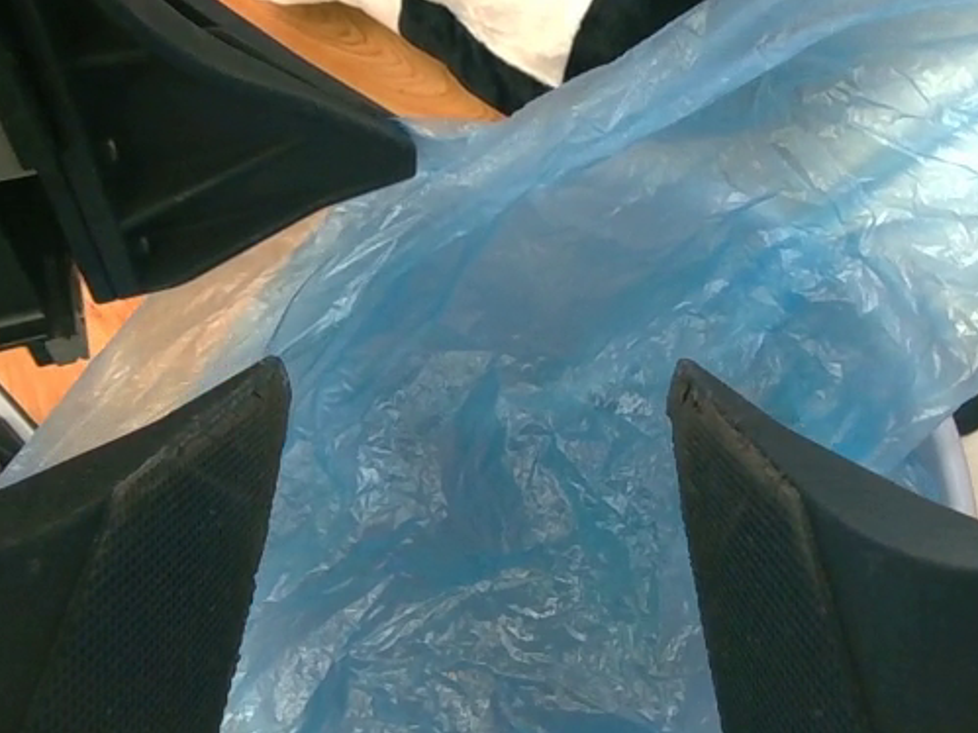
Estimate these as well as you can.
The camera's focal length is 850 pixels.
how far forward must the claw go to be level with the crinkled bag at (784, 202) 93 millimeters
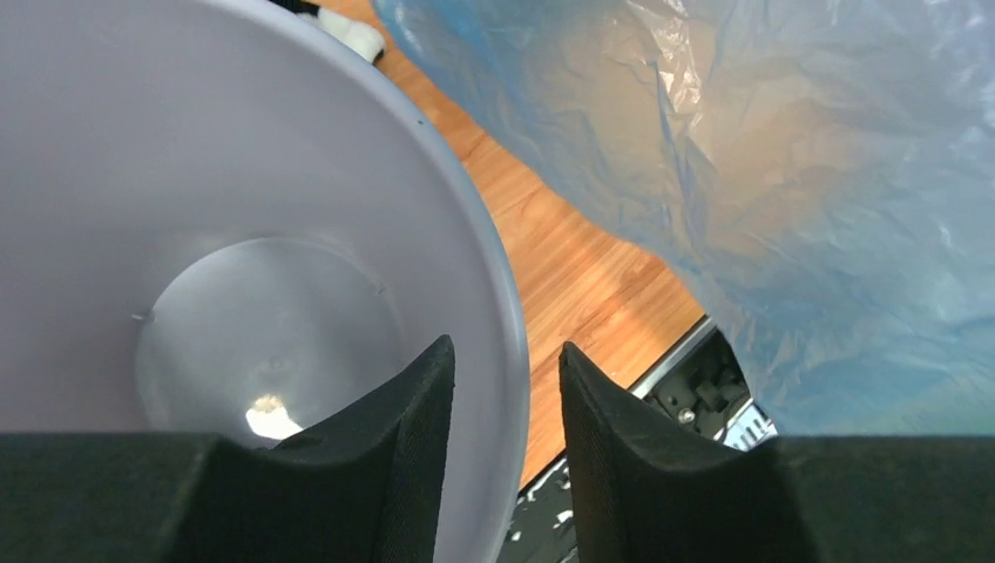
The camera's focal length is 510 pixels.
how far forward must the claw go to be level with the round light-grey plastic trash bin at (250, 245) 190 millimeters
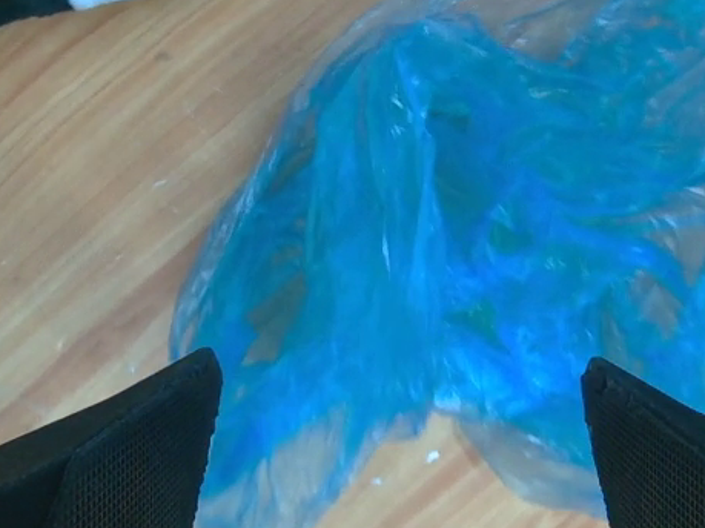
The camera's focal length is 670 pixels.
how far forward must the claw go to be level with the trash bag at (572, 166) 105 millimeters
